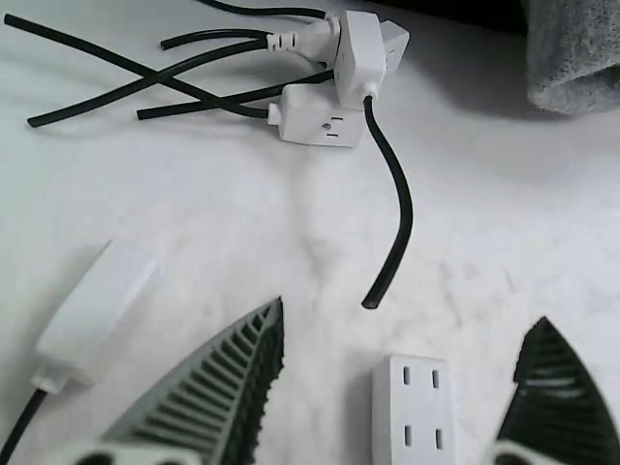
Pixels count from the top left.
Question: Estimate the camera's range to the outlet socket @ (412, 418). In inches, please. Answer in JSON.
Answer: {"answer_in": 6.4}

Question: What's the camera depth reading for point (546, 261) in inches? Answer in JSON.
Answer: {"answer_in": 9.6}

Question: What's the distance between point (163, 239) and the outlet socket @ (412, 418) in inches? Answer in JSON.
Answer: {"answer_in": 5.2}

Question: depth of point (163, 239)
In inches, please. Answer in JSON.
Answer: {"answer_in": 8.1}

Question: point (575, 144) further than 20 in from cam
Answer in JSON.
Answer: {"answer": false}

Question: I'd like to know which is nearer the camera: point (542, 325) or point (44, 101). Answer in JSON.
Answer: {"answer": "point (542, 325)"}

